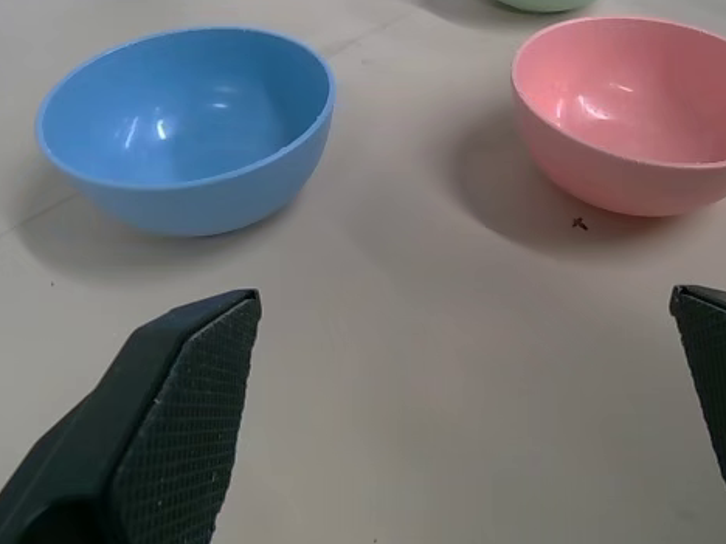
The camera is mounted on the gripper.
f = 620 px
**Along the viewing direction, how far away is the point at column 549, row 509? Measure in centimetres. A rough figure will do. Reply in plain English.**
It's roughly 21 cm from the lens.

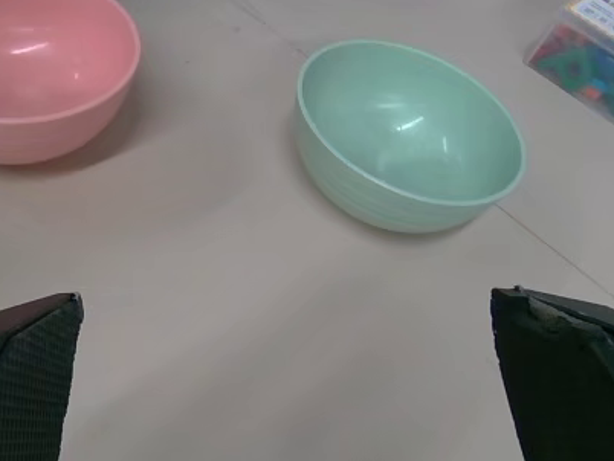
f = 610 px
**Along the viewing direction, how far away is the point at column 252, row 422? Measure in centimetres. A rough figure will do. Reply in plain English.**
It's roughly 26 cm from the lens.

